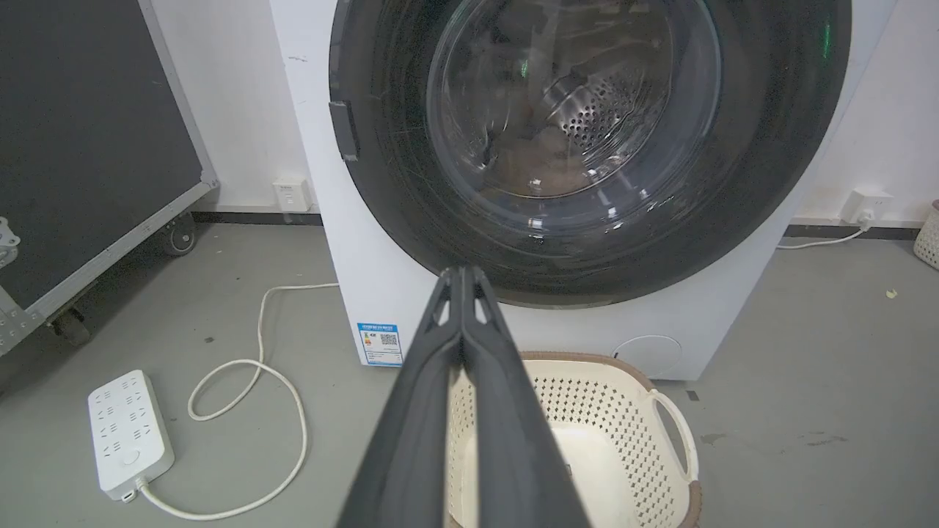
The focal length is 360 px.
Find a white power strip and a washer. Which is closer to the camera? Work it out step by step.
White power strip: at (135, 455), depth: about 53.8 cm
Washer: at (568, 144), depth: about 44.2 cm
Depths: 44.2 < 53.8
Closer to the camera: washer
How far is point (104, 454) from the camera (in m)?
0.538
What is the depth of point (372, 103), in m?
0.373
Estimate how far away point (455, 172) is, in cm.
45.5
